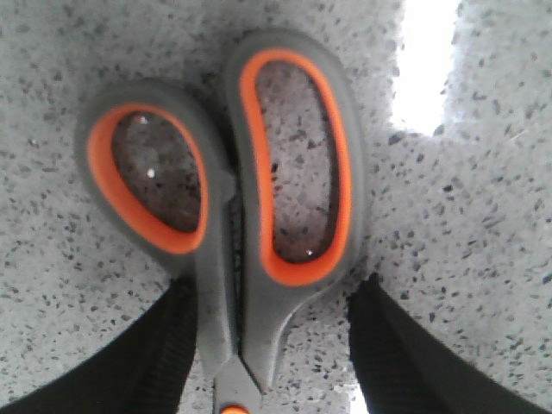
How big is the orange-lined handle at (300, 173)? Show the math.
True size ≈ 6.3 cm
Opposite edges: (285, 49), (314, 281)
Apparent size = √((314 − 285)² + (281 − 49)²) = 234 px
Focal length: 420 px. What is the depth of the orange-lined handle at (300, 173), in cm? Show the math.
Distance from the camera = focal length × true size ÷ apparent size = 420 × 6.3 ÷ 234 = 11.3 cm
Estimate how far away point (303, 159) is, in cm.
12.2
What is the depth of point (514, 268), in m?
0.126
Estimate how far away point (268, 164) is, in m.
0.116
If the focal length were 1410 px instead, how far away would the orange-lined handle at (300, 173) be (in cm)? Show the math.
Distance from the camera = focal length × true size ÷ apparent size = 1410 × 6.3 ÷ 234 = 38.0 cm
